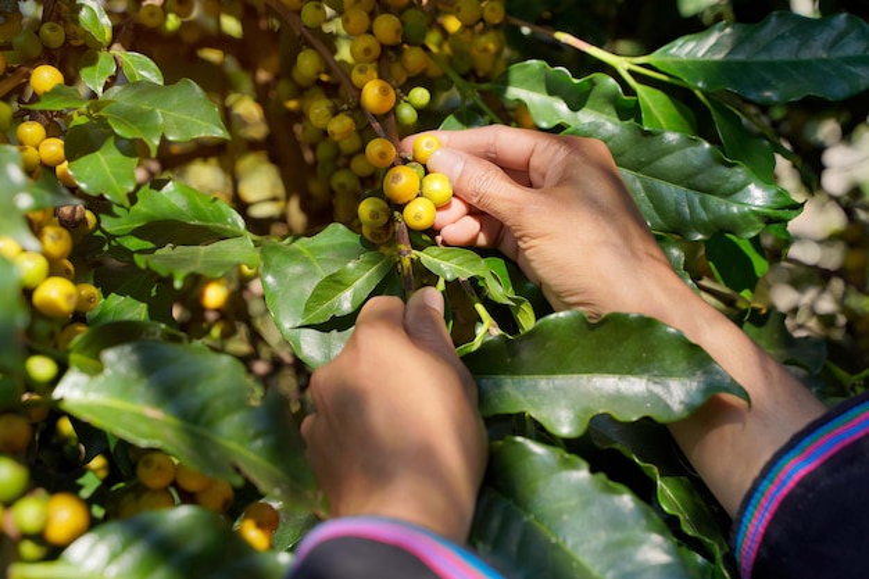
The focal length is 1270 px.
Width-wise, the coffee cherry at pixel (65, 519) comes in at 0.5 inches.
Relative to the camera, the coffee cherry at pixel (65, 519) sits at a depth of 16.6 inches.
The sunlit leaf at pixel (594, 372) appears at a camera distance of 19.2 inches.
